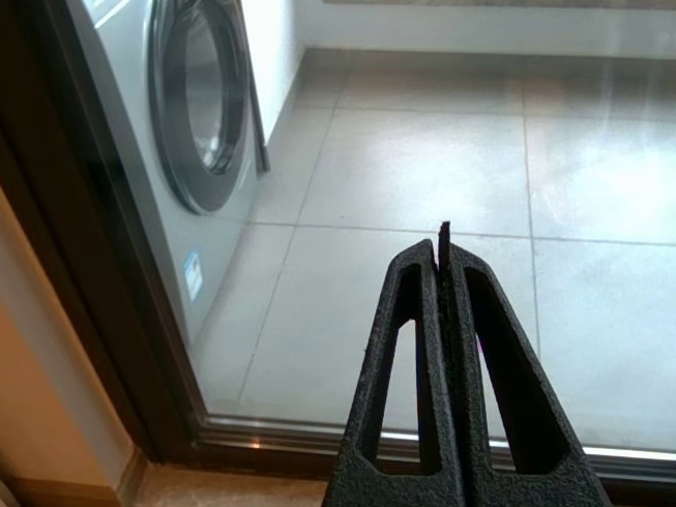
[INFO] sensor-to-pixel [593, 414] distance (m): 1.032
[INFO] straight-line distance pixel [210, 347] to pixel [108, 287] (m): 0.214
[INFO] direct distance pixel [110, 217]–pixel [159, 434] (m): 0.488
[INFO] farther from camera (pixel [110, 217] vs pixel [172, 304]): pixel [172, 304]
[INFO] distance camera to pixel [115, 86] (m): 0.802
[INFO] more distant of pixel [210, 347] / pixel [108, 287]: pixel [210, 347]
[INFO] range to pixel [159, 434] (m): 1.201
